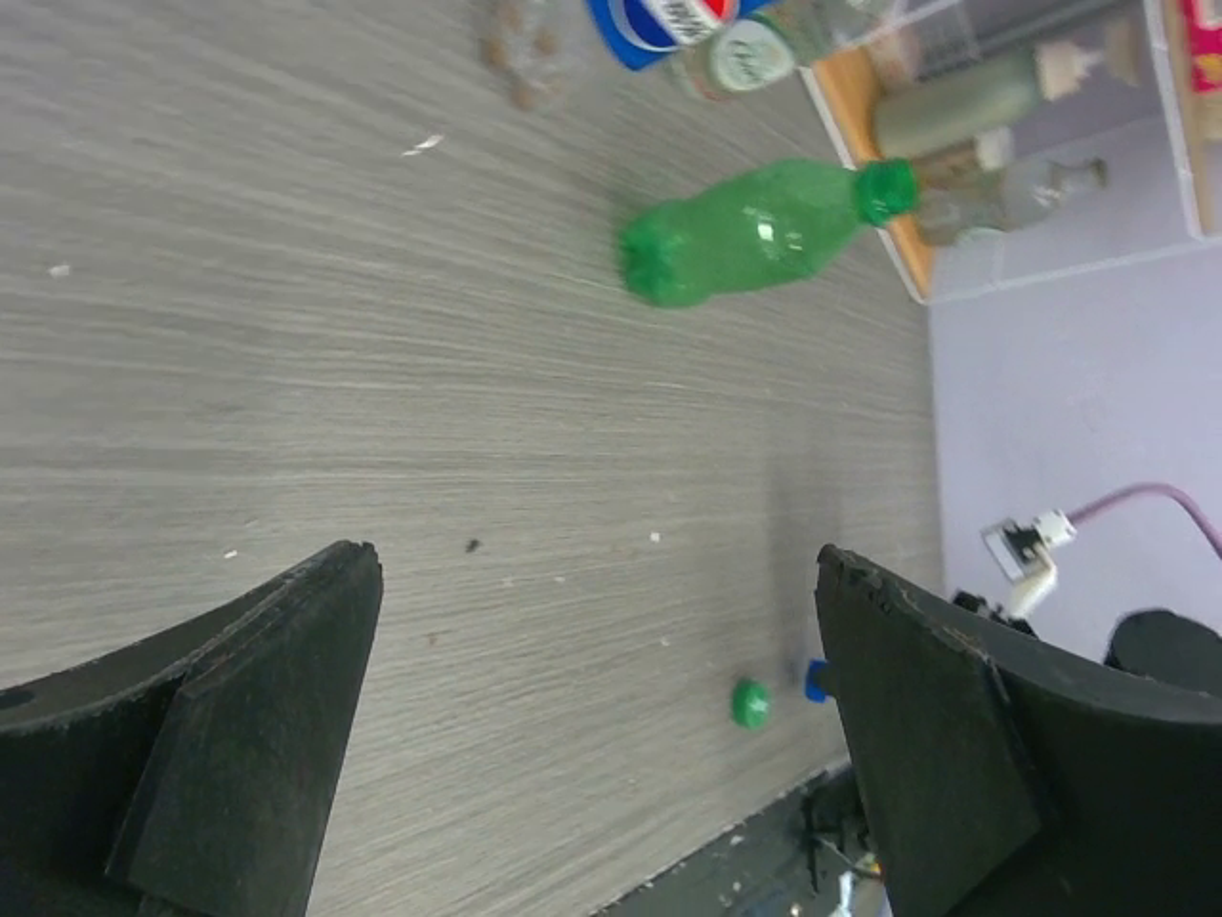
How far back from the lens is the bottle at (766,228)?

About 14.6 in

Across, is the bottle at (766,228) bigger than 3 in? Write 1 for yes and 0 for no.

0

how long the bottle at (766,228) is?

About 6.2 in

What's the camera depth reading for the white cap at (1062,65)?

About 24.3 in

